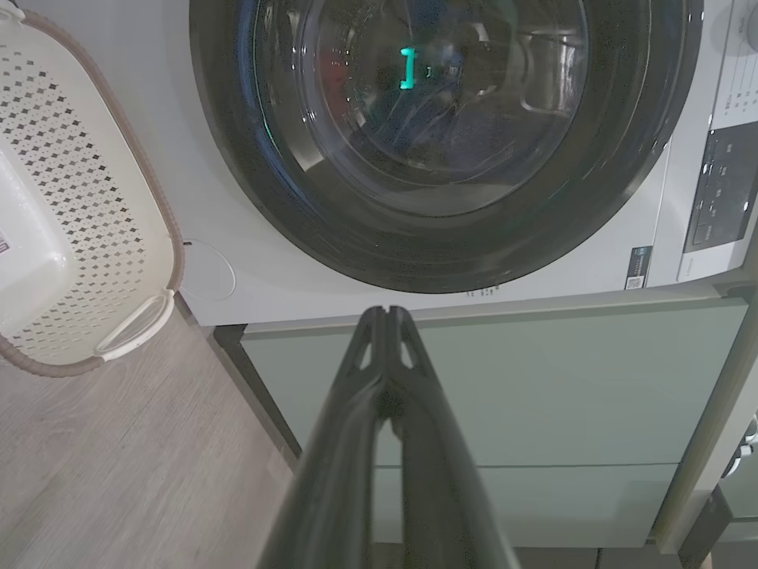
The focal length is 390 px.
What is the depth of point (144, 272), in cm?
46.9
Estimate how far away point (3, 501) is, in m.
0.385
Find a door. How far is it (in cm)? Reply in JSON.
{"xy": [291, 230], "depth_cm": 48.3}
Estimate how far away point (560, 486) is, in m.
0.823
